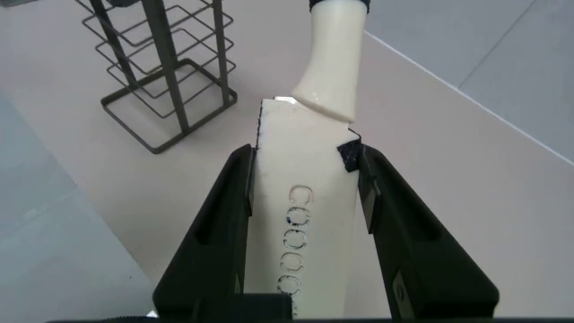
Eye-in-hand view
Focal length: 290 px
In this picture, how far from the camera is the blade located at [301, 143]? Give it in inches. 4.5 in
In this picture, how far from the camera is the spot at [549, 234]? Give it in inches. 14.1 in
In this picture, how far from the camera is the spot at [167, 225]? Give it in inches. 11.9 in
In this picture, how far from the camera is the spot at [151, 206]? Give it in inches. 12.2 in
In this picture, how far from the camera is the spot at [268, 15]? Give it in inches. 20.1 in
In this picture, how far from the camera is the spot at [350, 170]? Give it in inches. 4.6 in
